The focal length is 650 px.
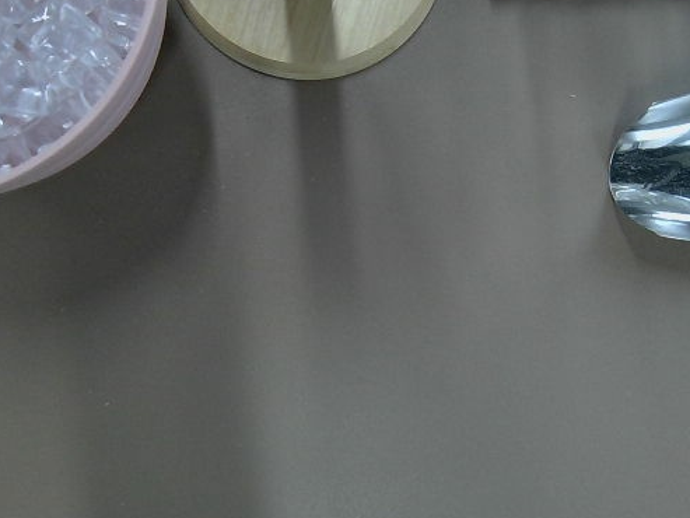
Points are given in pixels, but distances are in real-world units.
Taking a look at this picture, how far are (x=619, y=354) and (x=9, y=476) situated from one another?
0.33m

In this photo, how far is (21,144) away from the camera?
285mm

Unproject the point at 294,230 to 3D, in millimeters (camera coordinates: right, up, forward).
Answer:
(-27, 15, 348)

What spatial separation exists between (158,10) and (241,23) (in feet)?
0.26

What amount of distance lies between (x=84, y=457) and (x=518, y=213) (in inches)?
10.36

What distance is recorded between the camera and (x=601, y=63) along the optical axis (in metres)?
0.35

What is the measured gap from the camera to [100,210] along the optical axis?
1.141ft

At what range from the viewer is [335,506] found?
0.34 metres

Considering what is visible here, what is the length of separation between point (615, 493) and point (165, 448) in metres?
0.24

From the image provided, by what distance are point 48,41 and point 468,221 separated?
21.9cm

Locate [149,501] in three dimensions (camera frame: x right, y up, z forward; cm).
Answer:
(-10.2, -12.7, 34.4)

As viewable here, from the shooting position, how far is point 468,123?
35.1cm

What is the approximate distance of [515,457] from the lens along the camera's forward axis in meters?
0.35

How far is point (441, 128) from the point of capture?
1.150ft

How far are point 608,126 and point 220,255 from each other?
0.733 ft

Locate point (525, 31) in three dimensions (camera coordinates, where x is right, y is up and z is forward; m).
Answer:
(0.100, 0.126, 0.352)

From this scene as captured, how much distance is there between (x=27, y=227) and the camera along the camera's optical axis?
1.139ft

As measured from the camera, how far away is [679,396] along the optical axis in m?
0.35
